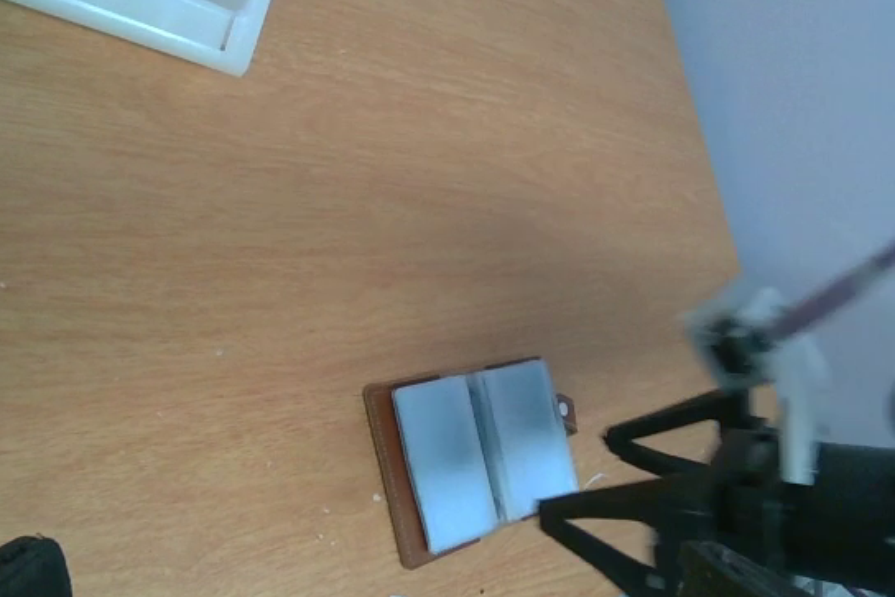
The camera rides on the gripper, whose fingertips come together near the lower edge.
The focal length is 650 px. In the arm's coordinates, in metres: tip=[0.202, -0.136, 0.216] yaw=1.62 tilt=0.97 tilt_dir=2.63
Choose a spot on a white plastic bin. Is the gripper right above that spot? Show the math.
White plastic bin: at (191, 7)
Where the gripper would land: (47, 562)
Gap right in the image: about 0.014 m
Gap up in the image: about 0.251 m
Image right, in the arm's axes = (cos(yaw), sin(yaw)) = (cos(1.62), sin(1.62)) = (-0.049, 0.999)
Image up, in the arm's axes = (-sin(yaw), cos(yaw)) = (-0.999, -0.049)
Move = gap right * image right + gap up * image up = 0.014 * (-0.049, 0.999) + 0.251 * (-0.999, -0.049) = (-0.251, 0.002) m
New position = tip + move = (0.202, -0.136) + (-0.251, 0.002) = (-0.049, -0.134) m
Distance to move = sqrt((-0.251)^2 + 0.002^2) = 0.251 m
Lined up (within 0.02 m)? 0.251 >= 0.02, so no
